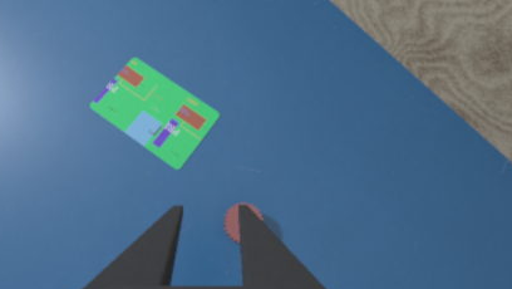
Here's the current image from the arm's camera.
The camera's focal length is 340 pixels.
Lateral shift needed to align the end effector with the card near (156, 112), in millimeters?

46 mm to the left.

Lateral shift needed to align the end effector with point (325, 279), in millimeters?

73 mm to the right.

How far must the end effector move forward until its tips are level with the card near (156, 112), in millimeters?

119 mm.

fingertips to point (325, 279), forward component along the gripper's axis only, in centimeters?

5.3 cm.

